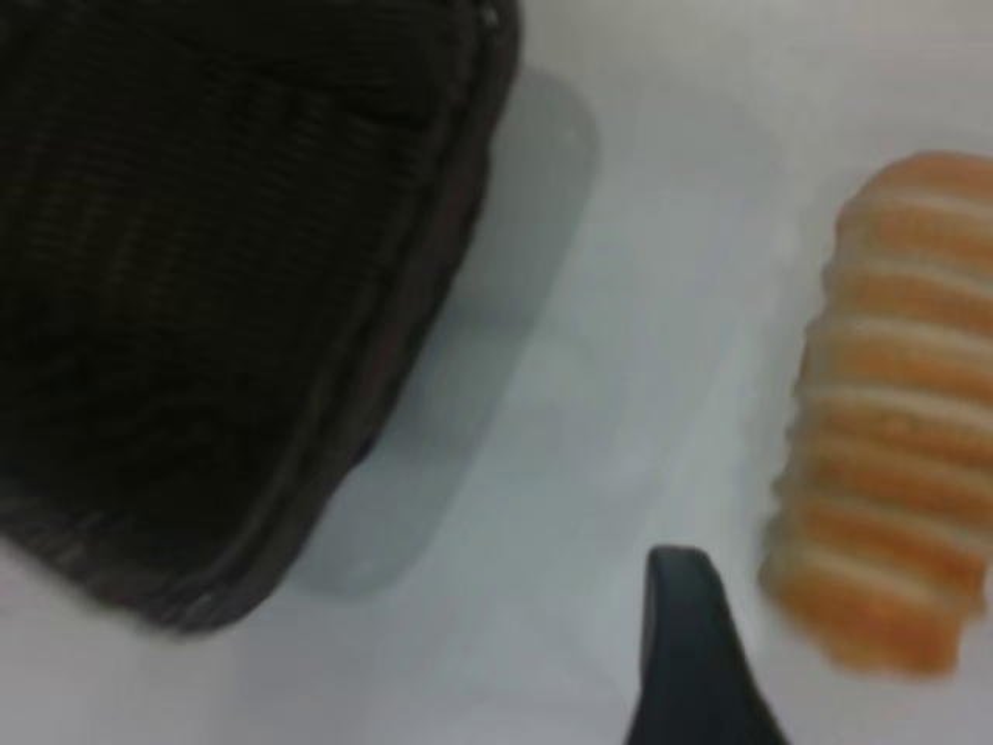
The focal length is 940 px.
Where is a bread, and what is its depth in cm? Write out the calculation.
Position in the image: (892, 419)
Opposite edges: (857, 668), (949, 152)
Size in the image = sqrt((949 - 857)^2 + (668 - 152)^2) = 524 px
Real size: about 15.2 cm
Depth = focal length * real size / size in the image = 940 * 15.2 / 524 = 27.3 cm
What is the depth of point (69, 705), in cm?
36.0
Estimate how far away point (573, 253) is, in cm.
34.0
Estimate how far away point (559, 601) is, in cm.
31.6
